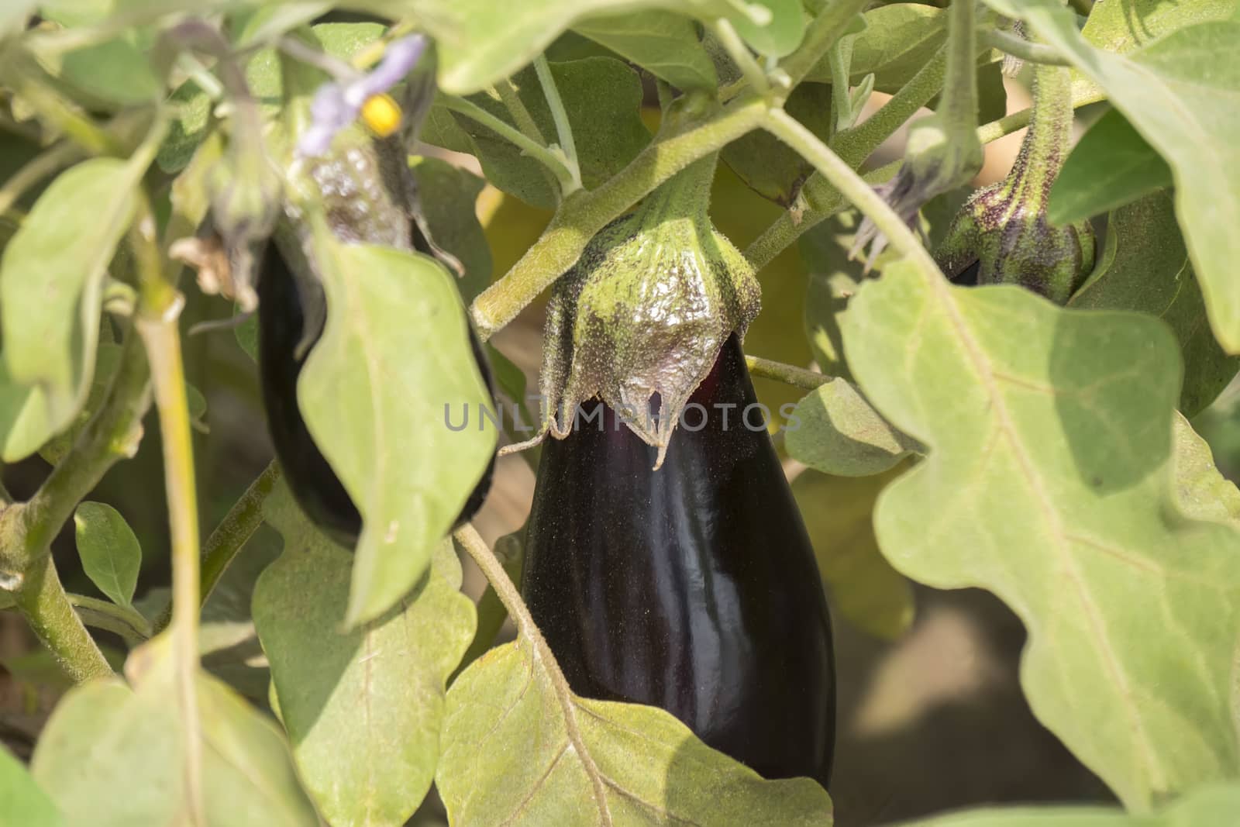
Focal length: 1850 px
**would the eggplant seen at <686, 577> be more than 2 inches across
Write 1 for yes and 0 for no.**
1

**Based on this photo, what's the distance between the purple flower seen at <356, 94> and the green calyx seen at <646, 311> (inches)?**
Around 4.9 inches

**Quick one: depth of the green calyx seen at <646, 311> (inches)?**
Around 19.0 inches

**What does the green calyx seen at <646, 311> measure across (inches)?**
Around 1.7 inches

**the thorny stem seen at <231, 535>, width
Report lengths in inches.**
Around 0.4 inches

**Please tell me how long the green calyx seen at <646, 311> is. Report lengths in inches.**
Around 3.3 inches

